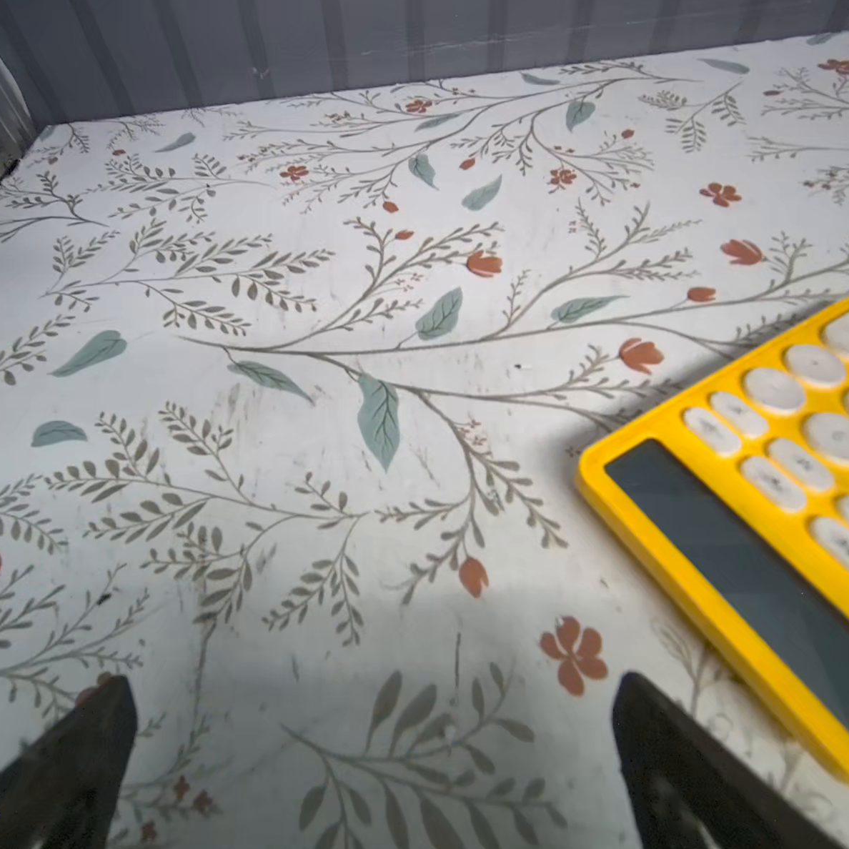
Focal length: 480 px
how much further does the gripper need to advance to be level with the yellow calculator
1.7 in

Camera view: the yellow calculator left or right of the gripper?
Right

